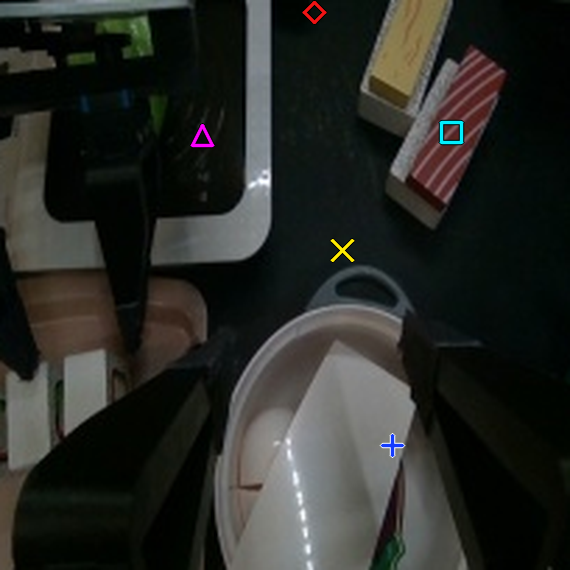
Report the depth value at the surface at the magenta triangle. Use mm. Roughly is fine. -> 259
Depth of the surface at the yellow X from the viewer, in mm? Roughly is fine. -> 273
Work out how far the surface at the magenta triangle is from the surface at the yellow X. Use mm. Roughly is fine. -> 98
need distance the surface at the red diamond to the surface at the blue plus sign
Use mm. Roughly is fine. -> 234
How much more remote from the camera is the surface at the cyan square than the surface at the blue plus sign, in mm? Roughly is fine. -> 52
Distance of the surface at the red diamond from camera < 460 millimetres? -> Yes.
